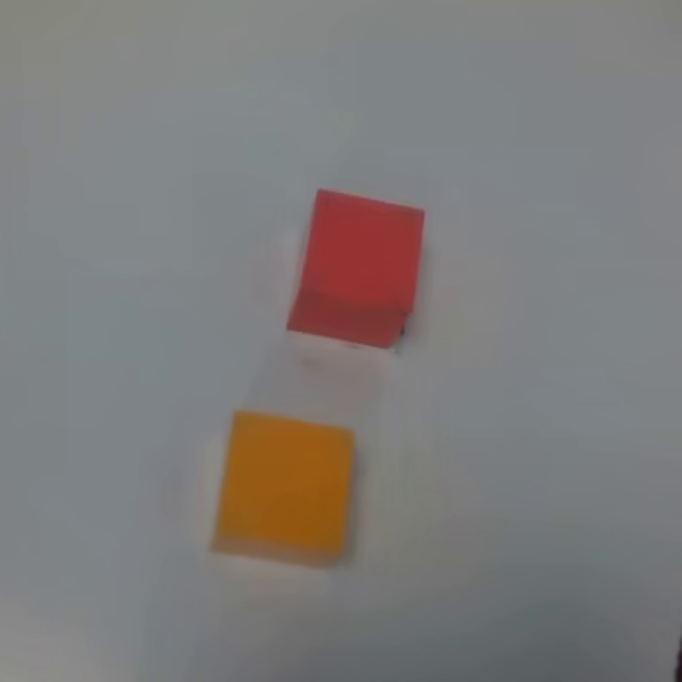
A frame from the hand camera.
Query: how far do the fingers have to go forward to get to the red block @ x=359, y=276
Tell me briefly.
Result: The gripper's remaining advance to be level with the red block @ x=359, y=276 is 23.6 cm.
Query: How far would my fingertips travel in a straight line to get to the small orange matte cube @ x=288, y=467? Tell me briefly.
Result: The small orange matte cube @ x=288, y=467 sits 20.8 cm from the gripper's fingertips.
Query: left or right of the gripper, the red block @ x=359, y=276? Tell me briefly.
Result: The red block @ x=359, y=276 is positioned to the gripper's right.
